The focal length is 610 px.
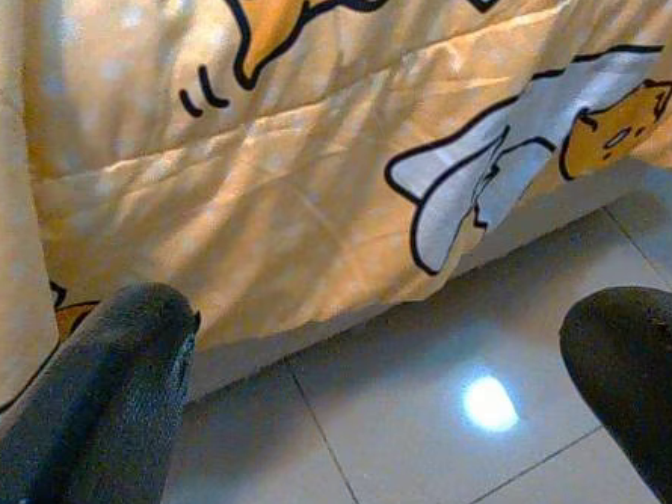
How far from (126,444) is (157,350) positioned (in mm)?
15

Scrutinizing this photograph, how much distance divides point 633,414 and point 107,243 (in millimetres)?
331

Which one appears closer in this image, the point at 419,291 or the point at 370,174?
the point at 370,174

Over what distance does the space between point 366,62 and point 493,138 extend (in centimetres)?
12.8

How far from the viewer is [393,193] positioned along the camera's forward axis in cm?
44.8

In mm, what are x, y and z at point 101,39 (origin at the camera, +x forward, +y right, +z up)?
(297, -112, 102)

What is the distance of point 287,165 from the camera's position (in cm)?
38.2

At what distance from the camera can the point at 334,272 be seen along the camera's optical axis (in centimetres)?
48.3

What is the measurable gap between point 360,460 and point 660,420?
0.698m

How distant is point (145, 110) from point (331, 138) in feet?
0.379

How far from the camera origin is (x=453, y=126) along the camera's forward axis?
421 millimetres

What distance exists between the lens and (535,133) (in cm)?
49.6

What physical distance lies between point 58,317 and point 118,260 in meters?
0.058

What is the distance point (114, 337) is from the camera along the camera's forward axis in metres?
0.077

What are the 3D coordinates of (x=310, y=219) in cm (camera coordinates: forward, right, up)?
(42.9, -1.8, 2.3)

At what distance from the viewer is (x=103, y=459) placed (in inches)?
2.61

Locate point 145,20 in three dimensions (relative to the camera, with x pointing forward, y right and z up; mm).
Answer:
(302, -93, 114)

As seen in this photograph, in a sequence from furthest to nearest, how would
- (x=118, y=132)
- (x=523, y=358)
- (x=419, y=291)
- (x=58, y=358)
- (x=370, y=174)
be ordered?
(x=523, y=358) > (x=419, y=291) > (x=370, y=174) > (x=118, y=132) > (x=58, y=358)

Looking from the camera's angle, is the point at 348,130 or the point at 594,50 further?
the point at 594,50

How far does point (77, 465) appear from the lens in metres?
0.061

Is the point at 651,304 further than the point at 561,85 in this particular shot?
No

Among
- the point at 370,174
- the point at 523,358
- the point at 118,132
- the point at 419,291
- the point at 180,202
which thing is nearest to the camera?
the point at 118,132

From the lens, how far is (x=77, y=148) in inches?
12.48
